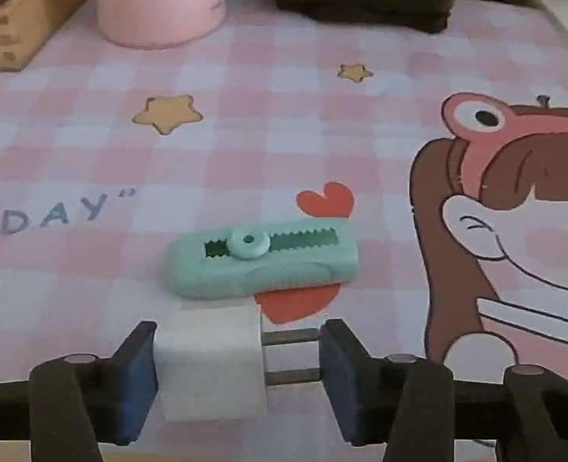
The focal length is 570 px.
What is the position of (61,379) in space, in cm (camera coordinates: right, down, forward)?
(-3.8, 2.6, 9.1)

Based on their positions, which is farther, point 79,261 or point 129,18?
point 129,18

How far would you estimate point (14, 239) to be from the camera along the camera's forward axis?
0.222 m

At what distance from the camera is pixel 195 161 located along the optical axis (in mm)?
260

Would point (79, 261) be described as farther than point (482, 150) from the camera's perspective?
No

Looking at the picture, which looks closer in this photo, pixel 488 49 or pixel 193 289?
pixel 193 289

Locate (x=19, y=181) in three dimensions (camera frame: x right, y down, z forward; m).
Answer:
(-0.122, -0.022, 0.247)

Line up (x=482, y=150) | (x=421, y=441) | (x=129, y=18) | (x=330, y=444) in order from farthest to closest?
(x=129, y=18)
(x=482, y=150)
(x=330, y=444)
(x=421, y=441)

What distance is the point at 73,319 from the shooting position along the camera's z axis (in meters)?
0.198

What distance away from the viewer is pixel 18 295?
0.204 m

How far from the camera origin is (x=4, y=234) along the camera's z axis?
22.4 cm

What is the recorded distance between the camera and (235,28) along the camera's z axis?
34.9cm

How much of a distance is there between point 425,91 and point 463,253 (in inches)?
4.67

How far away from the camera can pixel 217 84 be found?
0.304 metres

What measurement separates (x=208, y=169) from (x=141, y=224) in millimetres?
43

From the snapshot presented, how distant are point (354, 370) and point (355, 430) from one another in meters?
0.012

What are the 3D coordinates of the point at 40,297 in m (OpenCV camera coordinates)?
(-0.092, 0.026, 0.204)

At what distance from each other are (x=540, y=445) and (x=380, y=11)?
0.332 meters

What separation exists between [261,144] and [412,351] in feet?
0.410

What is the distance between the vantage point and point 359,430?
99 mm

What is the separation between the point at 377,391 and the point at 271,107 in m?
0.214

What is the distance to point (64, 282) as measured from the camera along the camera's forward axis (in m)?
0.209

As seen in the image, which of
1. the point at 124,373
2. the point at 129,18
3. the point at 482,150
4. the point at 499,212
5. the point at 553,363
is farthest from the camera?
the point at 129,18
